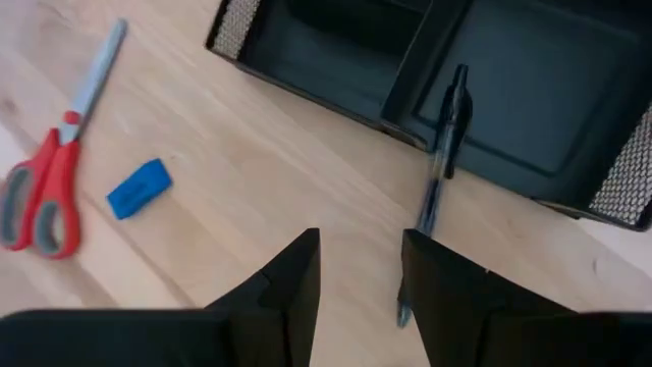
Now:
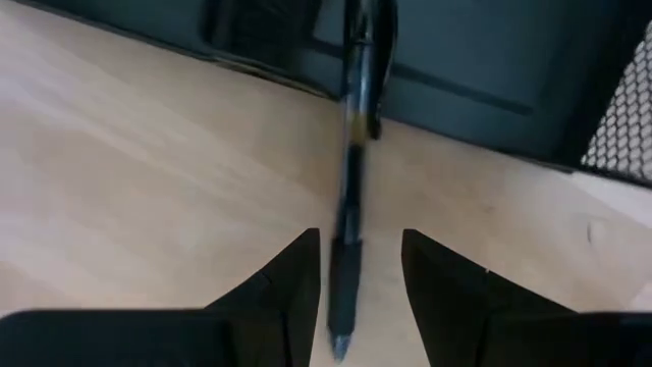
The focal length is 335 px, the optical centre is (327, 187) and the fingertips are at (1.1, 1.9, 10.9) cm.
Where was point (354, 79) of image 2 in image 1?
[442, 142]
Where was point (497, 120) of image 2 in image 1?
[530, 178]
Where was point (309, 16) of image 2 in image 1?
[418, 103]
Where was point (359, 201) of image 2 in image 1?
[433, 213]
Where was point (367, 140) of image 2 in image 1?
[444, 178]
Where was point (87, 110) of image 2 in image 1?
[279, 139]
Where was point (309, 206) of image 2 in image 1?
[400, 214]
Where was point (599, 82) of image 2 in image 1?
[603, 157]
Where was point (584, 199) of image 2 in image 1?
[589, 238]
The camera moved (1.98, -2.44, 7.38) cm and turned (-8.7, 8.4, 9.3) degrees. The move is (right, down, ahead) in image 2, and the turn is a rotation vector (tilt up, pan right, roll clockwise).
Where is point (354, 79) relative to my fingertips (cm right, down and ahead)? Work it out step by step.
Match in image 1: (442, 142)
Lens distortion: small
With the camera's turn undone = (442, 142) rotated by (8.7, -8.4, -9.3) degrees = (380, 77)
Disparity in x = 380 - 354 = 26 px
Pixels from centre = 380 - 327 = 53 px
Depth = (focal length * move right - pixels from centre * move ahead) / disparity = (335 * 1.98 - 53 * 7.38) / 26 = (663.3 - 391.14) / 26 = 272.16 / 26 = 10.5 cm
Right of the camera = (x - centre x) * depth / focal length = (354 - 327) * 10.5 / 335 = 0.8 cm
Down from the camera = (y - centre y) * depth / focal length = (79 - 187) * 10.5 / 335 = -3.4 cm
Offset = (right, down, depth) - fingertips = (0.8, -3.4, 10.5) - (1.1, 1.9, 10.9) = (-0.3, -5.3, -0.4) cm
If I closed now, would that point be between the fingertips? no
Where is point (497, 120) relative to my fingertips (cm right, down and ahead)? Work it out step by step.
Match in image 1: (530, 178)
Lens distortion: small
With the camera's turn undone = (530, 178) rotated by (8.7, -8.4, -9.3) degrees = (464, 102)
Disparity in x = 464 - 497 = -33 px
Pixels from centre = 464 - 327 = 137 px
Depth = (focal length * move right - pixels from centre * move ahead) / disparity = (335 * 1.98 - 137 * 7.38) / (-33) = (663.3 - 1011.06) / (-33) = -347.76 / (-33) = 10.5 cm
Right of the camera = (x - centre x) * depth / focal length = (497 - 327) * 10.5 / 335 = 5.3 cm
Down from the camera = (y - centre y) * depth / focal length = (120 - 187) * 10.5 / 335 = -2.1 cm
Offset = (right, down, depth) - fingertips = (5.3, -2.1, 10.5) - (1.1, 1.9, 10.9) = (4.2, -4.0, -0.4) cm
If I closed now, would that point be between the fingertips? no
